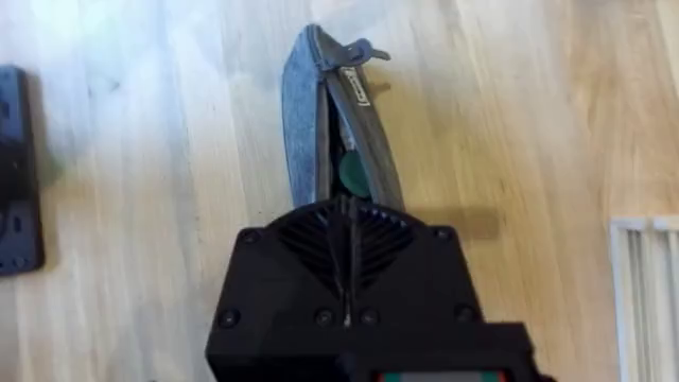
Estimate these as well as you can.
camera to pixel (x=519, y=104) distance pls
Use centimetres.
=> 36.2
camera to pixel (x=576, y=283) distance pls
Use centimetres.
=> 34.7
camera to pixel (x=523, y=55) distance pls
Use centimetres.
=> 36.6
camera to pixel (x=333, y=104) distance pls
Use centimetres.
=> 29.3
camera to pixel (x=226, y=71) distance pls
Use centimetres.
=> 37.6
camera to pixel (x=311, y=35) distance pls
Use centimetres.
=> 29.9
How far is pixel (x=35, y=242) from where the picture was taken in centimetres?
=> 35.7
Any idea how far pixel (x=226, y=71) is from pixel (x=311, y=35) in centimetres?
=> 11.7
